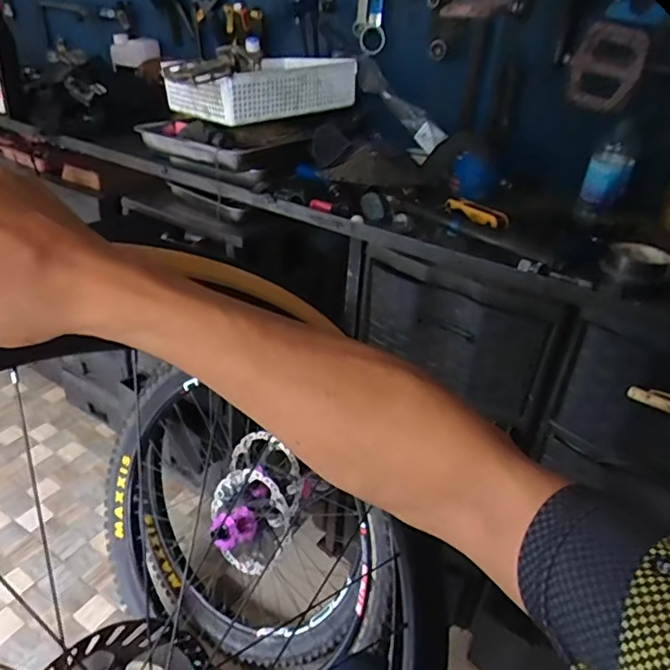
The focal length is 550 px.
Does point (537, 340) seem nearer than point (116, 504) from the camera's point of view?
Yes

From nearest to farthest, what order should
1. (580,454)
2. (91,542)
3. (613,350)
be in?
(613,350) < (580,454) < (91,542)

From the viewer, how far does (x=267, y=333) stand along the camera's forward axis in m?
0.289

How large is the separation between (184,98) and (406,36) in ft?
1.570

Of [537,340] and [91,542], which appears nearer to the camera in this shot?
[537,340]

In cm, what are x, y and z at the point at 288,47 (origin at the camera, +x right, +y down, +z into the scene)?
(-10.8, -66.0, 125.8)

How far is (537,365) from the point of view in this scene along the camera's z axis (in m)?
0.837

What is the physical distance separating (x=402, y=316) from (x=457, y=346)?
0.106 m

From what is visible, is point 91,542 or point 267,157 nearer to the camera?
point 267,157

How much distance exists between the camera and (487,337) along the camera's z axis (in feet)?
2.792

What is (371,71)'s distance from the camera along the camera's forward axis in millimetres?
1142

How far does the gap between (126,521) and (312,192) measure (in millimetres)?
788

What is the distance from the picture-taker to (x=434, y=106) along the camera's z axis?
3.784ft

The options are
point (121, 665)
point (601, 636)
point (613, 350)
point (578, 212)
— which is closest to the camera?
point (601, 636)

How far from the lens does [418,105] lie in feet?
3.857

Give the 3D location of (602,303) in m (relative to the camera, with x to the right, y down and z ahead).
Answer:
(0.358, -0.042, 0.732)

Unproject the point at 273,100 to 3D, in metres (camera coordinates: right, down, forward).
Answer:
(-0.112, -0.426, 0.994)

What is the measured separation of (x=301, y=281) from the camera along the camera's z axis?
4.611 feet

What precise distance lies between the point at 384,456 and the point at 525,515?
0.079 metres

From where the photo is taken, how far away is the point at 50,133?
1240mm

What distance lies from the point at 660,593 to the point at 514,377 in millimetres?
644

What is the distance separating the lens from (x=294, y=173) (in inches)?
41.35

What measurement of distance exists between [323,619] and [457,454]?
772mm
